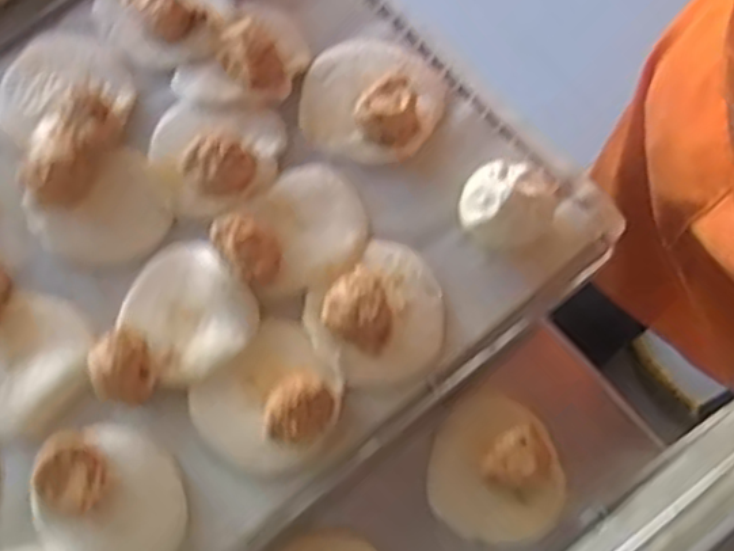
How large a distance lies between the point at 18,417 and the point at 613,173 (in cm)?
50.7

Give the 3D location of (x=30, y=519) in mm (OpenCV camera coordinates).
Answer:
(-203, 147, 534)

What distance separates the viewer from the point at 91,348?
0.545 m

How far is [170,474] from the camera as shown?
1.739 ft

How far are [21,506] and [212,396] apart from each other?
5.20 inches

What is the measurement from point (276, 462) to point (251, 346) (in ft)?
0.238

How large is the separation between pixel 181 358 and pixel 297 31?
24.5cm

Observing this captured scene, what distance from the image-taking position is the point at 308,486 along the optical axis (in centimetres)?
53.8

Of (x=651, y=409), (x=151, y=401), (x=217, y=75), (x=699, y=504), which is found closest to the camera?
(x=699, y=504)

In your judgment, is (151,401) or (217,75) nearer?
(151,401)

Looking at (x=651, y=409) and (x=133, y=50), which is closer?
(x=133, y=50)

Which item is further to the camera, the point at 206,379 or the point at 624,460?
the point at 624,460

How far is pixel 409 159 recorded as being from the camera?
59.2 cm

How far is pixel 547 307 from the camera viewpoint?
573 millimetres

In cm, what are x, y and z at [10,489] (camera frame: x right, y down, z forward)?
(-21.7, 13.0, 53.7)

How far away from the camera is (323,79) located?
61.4 cm

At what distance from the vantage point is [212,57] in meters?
0.612

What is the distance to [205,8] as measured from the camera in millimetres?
618

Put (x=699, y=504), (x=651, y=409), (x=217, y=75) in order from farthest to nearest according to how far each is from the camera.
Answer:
1. (x=651, y=409)
2. (x=217, y=75)
3. (x=699, y=504)

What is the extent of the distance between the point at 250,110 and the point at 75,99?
115 millimetres

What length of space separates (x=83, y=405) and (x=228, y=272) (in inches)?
4.94

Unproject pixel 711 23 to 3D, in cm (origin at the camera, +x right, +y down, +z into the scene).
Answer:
(21.5, -15.7, 56.0)

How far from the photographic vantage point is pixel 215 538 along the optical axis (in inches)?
20.57
